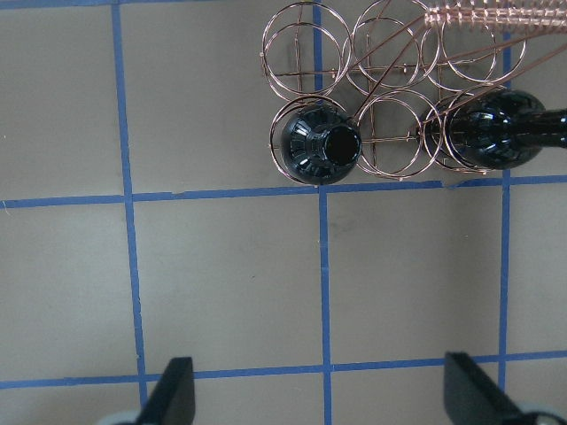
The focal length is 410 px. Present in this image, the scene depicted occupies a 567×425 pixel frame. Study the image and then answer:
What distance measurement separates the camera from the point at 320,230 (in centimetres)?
52.7

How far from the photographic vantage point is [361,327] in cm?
54.2

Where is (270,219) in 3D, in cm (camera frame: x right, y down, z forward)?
(-2.3, 1.2, 52.3)

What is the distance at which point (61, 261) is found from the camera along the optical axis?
1.705 ft

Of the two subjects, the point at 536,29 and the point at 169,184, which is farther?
the point at 169,184

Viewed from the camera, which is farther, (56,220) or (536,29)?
(56,220)

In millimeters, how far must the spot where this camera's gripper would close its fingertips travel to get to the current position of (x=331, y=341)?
402

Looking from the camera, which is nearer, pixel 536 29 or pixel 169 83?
pixel 536 29

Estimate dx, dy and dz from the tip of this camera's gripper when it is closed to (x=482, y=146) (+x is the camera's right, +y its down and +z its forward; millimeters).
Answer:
(161, -117, 205)

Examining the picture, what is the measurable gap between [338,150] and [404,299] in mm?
339

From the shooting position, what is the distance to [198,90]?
0.50 m

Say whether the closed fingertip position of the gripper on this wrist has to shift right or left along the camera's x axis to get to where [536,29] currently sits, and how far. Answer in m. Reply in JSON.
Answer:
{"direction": "right", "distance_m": 0.113}

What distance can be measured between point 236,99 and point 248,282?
233 mm

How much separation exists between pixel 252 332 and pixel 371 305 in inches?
6.35

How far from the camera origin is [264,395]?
0.55m

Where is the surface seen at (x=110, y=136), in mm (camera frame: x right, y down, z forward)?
(-221, -90, 505)

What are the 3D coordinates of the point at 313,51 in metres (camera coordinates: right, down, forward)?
(0.030, -0.195, 0.505)

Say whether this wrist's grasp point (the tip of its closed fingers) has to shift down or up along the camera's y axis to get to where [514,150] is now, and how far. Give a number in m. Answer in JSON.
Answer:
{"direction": "up", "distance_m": 0.111}

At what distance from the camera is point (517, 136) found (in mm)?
332

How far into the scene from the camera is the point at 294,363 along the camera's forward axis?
544 mm

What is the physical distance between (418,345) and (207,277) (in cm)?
29.4

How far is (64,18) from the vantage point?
488 mm

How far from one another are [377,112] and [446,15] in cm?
32.0

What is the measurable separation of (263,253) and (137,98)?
0.812 feet

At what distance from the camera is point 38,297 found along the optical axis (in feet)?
1.72
